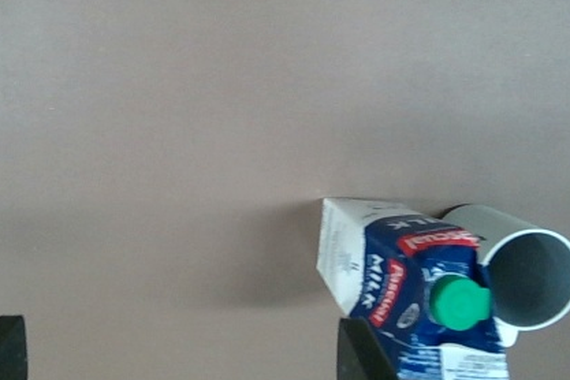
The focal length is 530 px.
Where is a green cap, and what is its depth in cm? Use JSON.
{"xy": [458, 300], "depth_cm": 30.6}
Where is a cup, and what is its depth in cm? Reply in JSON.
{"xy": [533, 265], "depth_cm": 45.9}
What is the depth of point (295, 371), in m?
0.521
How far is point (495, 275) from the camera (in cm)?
49.8
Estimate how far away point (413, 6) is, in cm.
48.0
